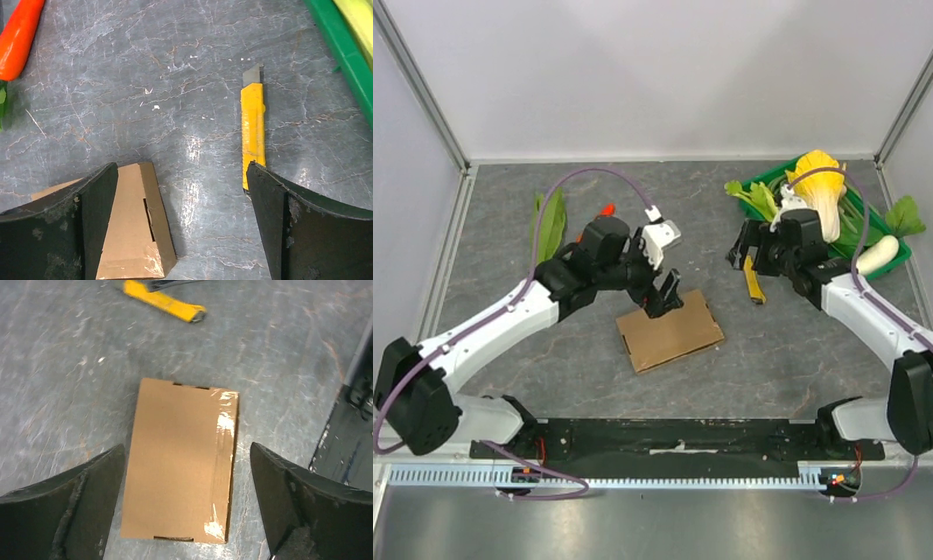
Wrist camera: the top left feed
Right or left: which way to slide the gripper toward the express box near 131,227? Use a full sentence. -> In the photo, the express box near 131,227 is found to the left of the gripper.
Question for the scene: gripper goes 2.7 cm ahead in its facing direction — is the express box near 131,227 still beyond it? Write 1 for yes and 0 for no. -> 0
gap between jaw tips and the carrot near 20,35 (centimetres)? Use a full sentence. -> The carrot near 20,35 lies roughly 37 cm from the fingertips.
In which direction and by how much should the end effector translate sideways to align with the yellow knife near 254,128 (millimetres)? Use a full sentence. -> The TCP must translate sideways to align with the yellow knife near 254,128, by 74 mm right.
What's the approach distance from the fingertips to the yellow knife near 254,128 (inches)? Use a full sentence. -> Ignoring sideways offset, the yellow knife near 254,128 is ahead of the fingertips along the approach axis by 3 in.
